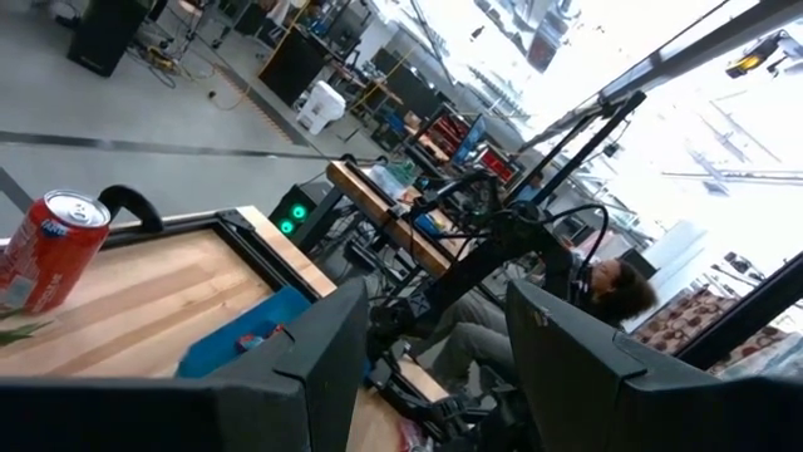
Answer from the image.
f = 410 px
[request] Work out how far the soda can is from the camera's viewpoint. Round it. Use a full sentence.
[reply] The soda can has a depth from the camera of 38 centimeters.
[request] What direction, left or right, puts the gripper in line with the soda can? Use a full sentence.
[reply] To reach the soda can, the hand has to go left.
